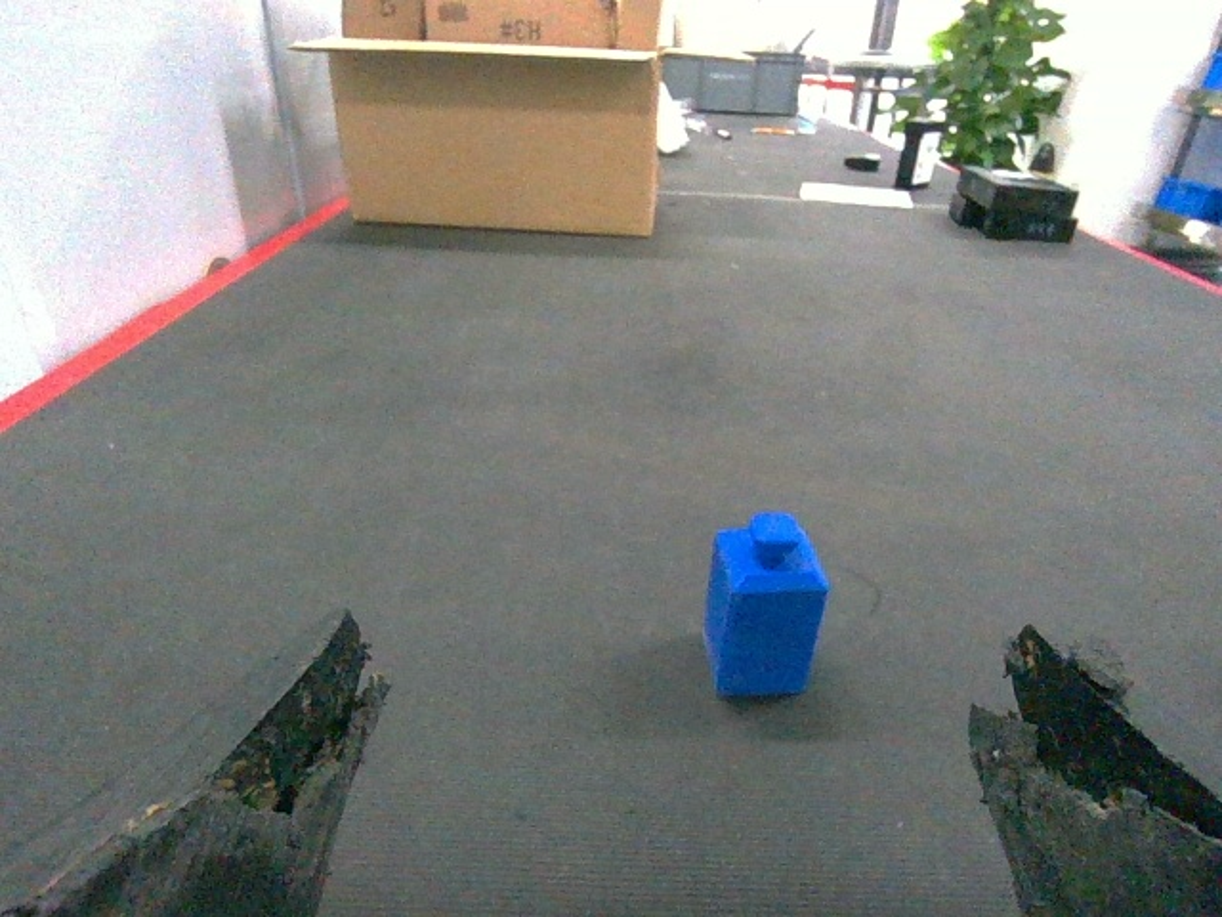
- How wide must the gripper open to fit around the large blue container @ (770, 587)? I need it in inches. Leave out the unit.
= 2
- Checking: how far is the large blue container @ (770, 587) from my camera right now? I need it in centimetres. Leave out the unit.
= 35
